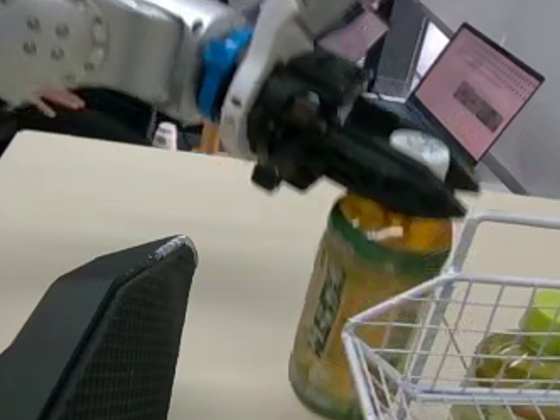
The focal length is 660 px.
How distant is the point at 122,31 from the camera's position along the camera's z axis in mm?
311

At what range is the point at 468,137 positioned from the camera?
1098mm

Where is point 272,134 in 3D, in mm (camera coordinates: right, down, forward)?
(-2, -33, 292)

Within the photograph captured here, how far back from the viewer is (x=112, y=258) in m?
0.087

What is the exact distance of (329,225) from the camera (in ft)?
1.108

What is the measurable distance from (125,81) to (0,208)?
28.5 centimetres

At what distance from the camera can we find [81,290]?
0.253 ft

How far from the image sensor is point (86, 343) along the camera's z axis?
0.230 feet

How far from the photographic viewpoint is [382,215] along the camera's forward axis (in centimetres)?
31.1

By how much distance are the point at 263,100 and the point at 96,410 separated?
23.2cm

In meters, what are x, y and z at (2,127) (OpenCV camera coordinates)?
(-0.141, -0.043, 0.359)

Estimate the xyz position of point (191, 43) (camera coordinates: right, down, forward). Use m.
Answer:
(-0.039, -0.076, 0.307)

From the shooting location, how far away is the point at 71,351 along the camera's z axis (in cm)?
6.8

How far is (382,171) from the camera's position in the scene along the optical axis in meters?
0.279

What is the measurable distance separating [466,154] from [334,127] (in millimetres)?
853
